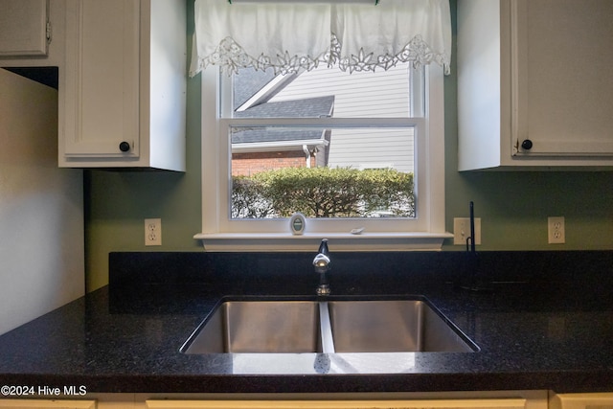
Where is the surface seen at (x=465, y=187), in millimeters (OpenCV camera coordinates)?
(706, -76, 1415)

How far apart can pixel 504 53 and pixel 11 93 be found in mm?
1614

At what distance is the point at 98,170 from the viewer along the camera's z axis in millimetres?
1392

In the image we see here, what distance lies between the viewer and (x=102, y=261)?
1407 mm

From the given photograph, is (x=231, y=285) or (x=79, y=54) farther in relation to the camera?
(x=231, y=285)

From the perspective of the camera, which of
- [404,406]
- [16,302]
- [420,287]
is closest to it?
[404,406]

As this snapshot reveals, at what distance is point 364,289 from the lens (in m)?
1.29

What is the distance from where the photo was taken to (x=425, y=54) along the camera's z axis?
132 centimetres

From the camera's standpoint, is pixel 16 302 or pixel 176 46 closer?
pixel 16 302

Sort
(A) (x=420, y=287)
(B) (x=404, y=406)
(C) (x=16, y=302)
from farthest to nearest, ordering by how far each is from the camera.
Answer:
(A) (x=420, y=287) → (C) (x=16, y=302) → (B) (x=404, y=406)

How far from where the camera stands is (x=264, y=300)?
4.01 ft

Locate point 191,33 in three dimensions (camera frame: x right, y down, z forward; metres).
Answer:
(-0.51, -0.75, 1.41)

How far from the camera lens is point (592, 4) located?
1.09 meters

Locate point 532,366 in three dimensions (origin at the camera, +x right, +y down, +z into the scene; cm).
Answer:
(50, 36, 71)

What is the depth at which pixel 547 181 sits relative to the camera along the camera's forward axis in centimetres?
139

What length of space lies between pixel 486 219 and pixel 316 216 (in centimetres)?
75

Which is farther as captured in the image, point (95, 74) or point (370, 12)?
point (370, 12)

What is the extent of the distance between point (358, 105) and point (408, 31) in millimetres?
354

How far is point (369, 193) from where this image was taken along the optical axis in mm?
1482

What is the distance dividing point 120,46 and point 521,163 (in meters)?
1.42

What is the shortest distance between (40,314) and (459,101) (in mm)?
1807

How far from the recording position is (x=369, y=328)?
47.5 inches

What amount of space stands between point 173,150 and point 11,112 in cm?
49
